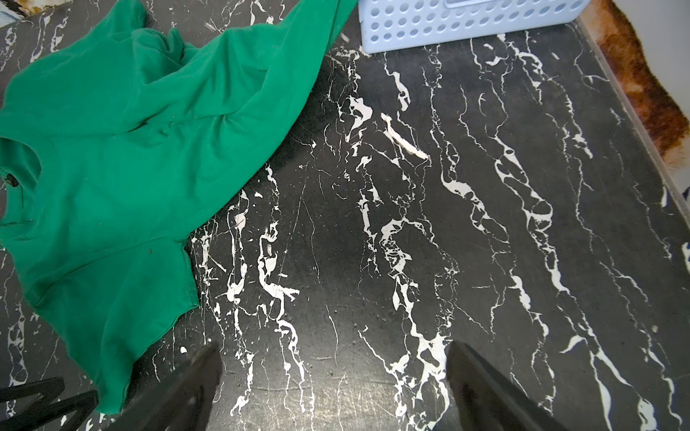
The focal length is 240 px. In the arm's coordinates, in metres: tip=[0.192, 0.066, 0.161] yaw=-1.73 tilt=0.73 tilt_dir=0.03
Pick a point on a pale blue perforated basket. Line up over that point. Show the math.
Pale blue perforated basket: at (467, 22)
Spot straight below the gripper: (361, 313)
Offset right in the image ≈ 0.124 m
Offset up in the image ≈ 0.288 m
Image right, in the arm's axes = (cos(yaw), sin(yaw)) = (cos(-1.73), sin(-1.73)) = (-0.159, -0.987)
Image up, in the arm's axes = (-sin(yaw), cos(yaw)) = (0.987, -0.159)
Move = offset right × image right + offset up × image up = 0.124 × (-0.159, -0.987) + 0.288 × (0.987, -0.159) = (0.265, -0.168) m
Target = tip + move = (0.192, 0.066) + (0.265, -0.168) = (0.457, -0.102) m
Distance to move = √(0.265² + (-0.168)²) = 0.314 m
Lined up before moving (within 0.02 m)? 0.314 ≥ 0.02, so no
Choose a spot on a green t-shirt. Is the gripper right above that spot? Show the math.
Green t-shirt: at (130, 148)
Spot straight below the gripper: (361, 313)
Offset right in the image ≈ -0.283 m
Offset up in the image ≈ 0.177 m
Image right, in the arm's axes = (cos(yaw), sin(yaw)) = (cos(-1.73), sin(-1.73)) = (-0.159, -0.987)
Image up, in the arm's axes = (-sin(yaw), cos(yaw)) = (0.987, -0.159)
Move = offset right × image right + offset up × image up = -0.283 × (-0.159, -0.987) + 0.177 × (0.987, -0.159) = (0.220, 0.251) m
Target = tip + move = (0.192, 0.066) + (0.220, 0.251) = (0.412, 0.317) m
Distance to move = √(0.220² + 0.251²) = 0.334 m
Lined up (within 0.02 m)? 0.334 ≥ 0.02, so no
